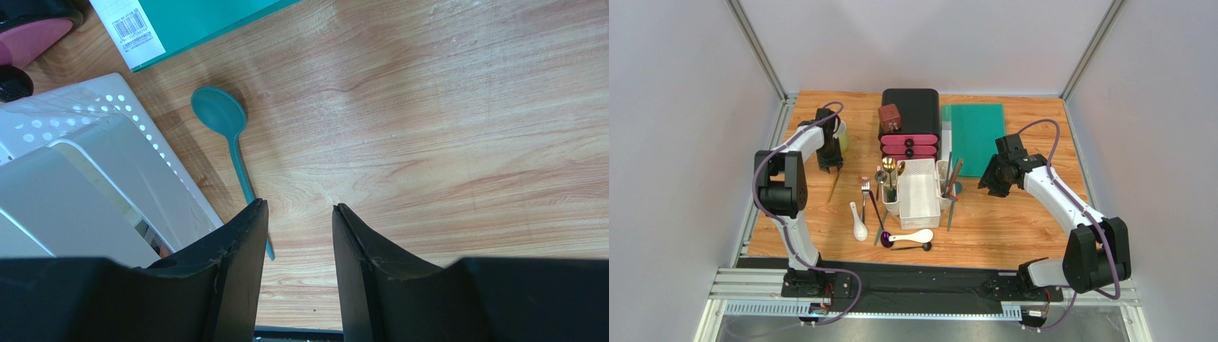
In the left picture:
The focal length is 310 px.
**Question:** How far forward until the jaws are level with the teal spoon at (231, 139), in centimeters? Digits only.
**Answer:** 9.1

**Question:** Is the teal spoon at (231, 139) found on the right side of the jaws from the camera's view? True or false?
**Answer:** false

